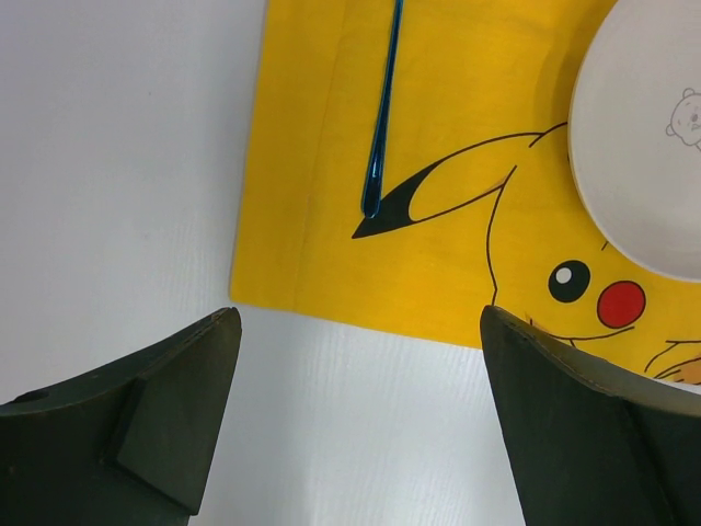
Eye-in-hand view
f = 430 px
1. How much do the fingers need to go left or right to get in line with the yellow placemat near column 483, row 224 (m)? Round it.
right: 0.08
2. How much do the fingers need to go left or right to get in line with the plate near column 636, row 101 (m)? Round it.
right: 0.17
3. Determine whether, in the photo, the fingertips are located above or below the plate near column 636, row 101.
below
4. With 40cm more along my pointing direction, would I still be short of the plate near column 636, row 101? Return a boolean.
false
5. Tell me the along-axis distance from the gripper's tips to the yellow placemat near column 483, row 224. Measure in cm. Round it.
12
